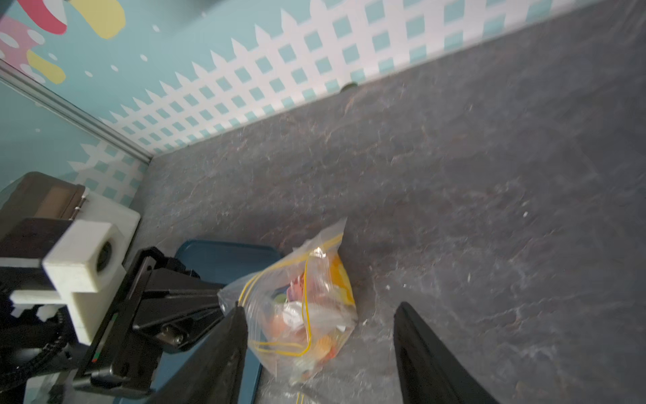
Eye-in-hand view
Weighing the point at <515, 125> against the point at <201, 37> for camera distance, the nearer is the point at <515, 125>.
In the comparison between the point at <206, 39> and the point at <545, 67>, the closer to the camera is the point at <545, 67>.
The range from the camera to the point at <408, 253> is 28.3cm.
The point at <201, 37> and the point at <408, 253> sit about 54.4cm from each other.
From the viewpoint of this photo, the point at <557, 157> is 25.7cm away.
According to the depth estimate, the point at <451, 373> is 6.2cm from the camera.
